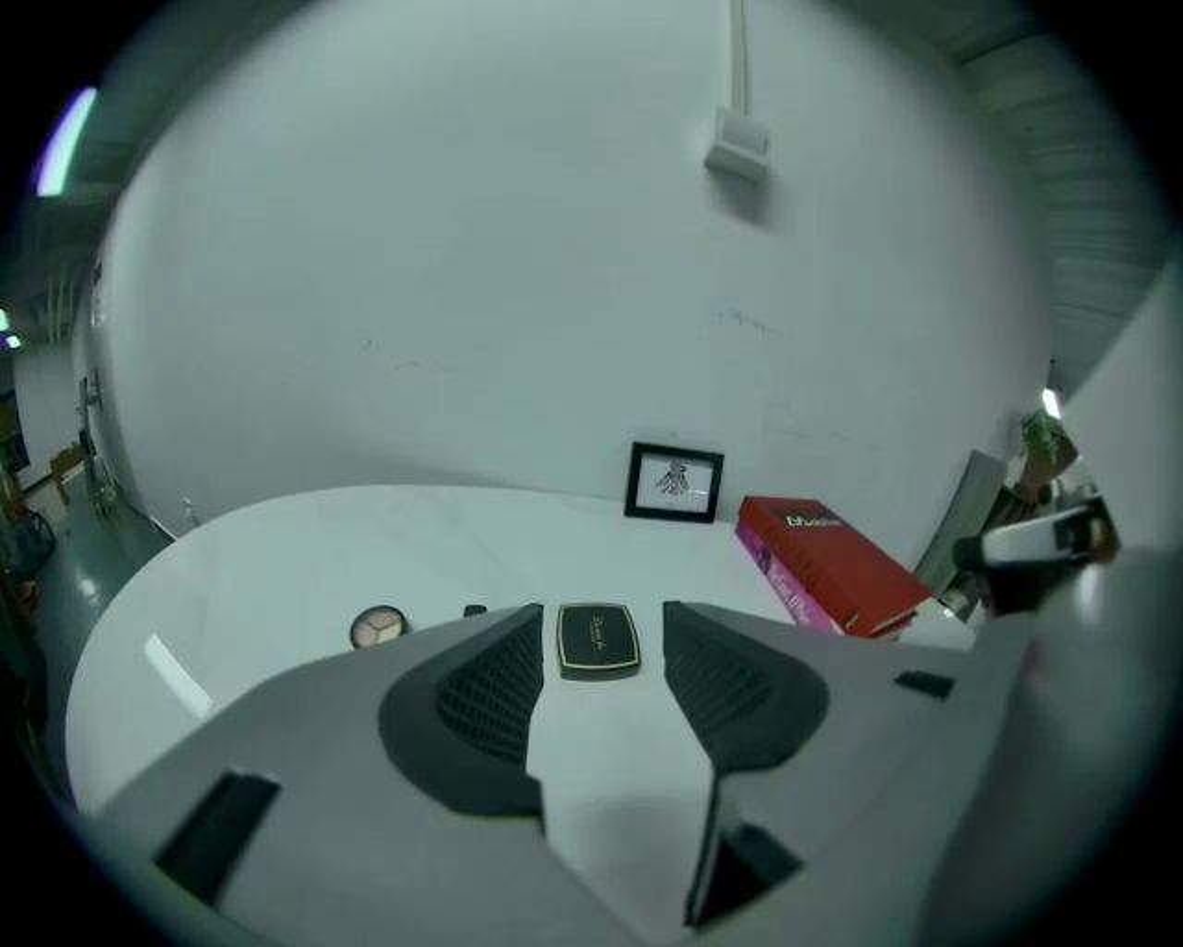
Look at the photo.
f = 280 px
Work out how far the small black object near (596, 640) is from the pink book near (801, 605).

24.0 centimeters

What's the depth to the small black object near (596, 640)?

20.4 centimeters

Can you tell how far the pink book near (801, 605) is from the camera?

25.7 centimeters

